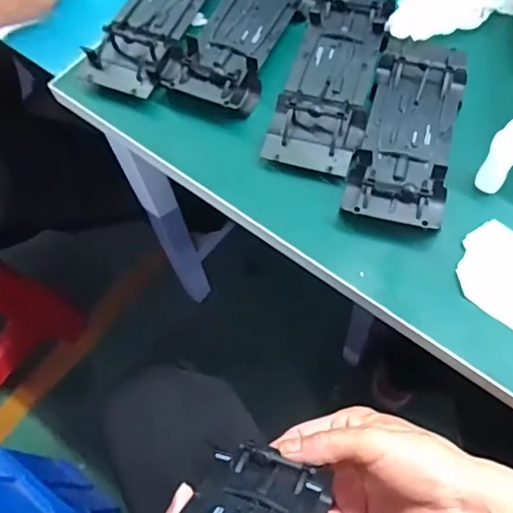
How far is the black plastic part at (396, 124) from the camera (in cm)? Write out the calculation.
Opposite edges: (426, 43), (389, 222)
Physical size ≈ 14.9 cm
Size in pixels = sqrt((426 - 389)^2 + (222 - 43)^2) = 183 px
Focal length ≈ 530 px
Distance from the camera = focal length * physical size / size in pixels = 530 * 14.9 / 183 = 43.2 cm
